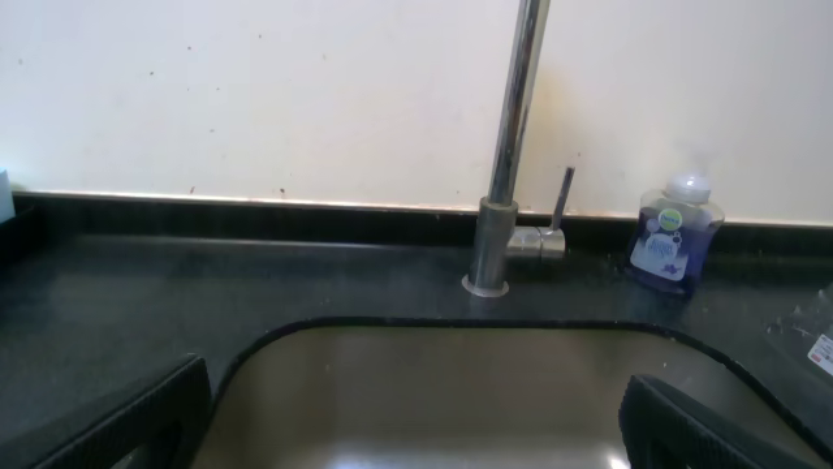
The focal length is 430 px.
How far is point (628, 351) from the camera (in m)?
0.355
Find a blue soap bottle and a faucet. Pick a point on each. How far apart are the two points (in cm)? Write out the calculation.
Blue soap bottle: at (681, 219), depth: about 39.1 cm
Faucet: at (504, 241), depth: about 37.2 cm
Offset in the image plane: about 17.0 cm
Depth offset = 39.1 - 37.2 = 1.9 cm
Distance = sqrt(offset in the image plane^2 + depth offset^2) = sqrt(17.0^2 + 1.9^2) = 17.1 cm
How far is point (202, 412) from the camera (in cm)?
9.6
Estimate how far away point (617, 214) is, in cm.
48.1
